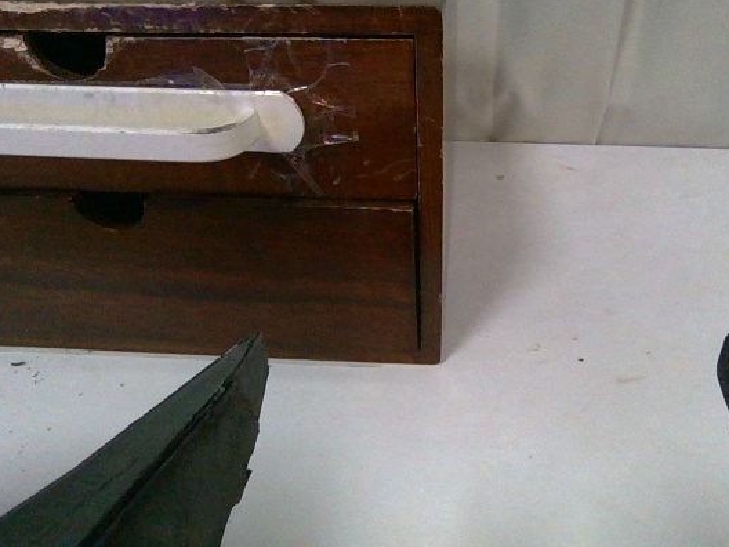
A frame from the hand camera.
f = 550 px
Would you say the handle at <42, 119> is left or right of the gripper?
That's left.
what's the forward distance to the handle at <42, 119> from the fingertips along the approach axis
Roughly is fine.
0.16 meters along the approach axis.
